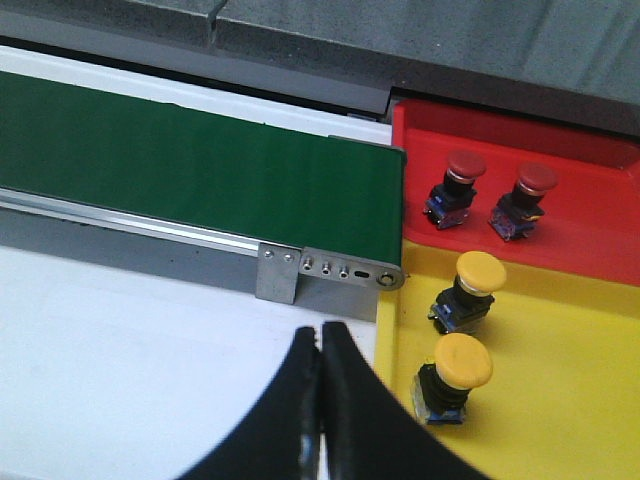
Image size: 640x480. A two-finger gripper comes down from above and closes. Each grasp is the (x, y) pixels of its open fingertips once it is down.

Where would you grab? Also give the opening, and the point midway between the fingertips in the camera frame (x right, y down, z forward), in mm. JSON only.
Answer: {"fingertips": [[496, 184], [554, 211]], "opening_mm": 58, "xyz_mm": [203, -30, 483]}

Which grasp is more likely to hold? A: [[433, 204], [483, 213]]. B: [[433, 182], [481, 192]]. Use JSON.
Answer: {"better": "B", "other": "misses"}

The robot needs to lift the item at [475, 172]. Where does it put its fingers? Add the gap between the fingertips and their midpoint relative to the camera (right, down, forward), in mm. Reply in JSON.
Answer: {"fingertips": [[428, 173], [486, 195]], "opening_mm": 59, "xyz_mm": [138, -43, 486]}

